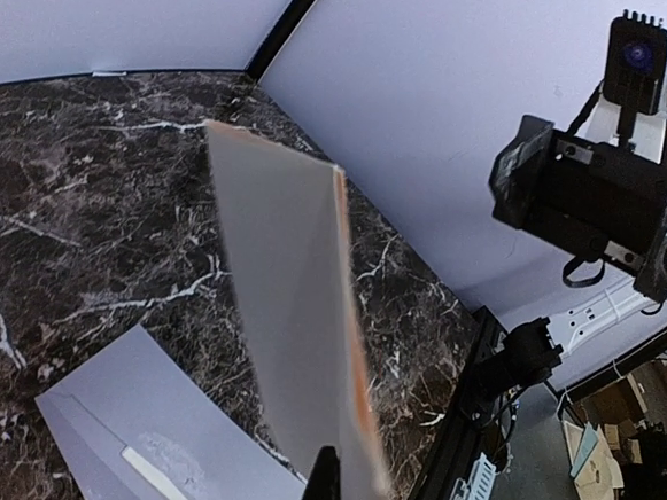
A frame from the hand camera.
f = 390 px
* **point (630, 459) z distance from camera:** 2308 millimeters.
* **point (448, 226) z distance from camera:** 752 millimeters.
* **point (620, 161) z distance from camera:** 174 millimeters.
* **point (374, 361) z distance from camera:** 483 millimeters.
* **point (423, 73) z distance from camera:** 680 millimeters.
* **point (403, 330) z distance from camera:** 557 millimeters.
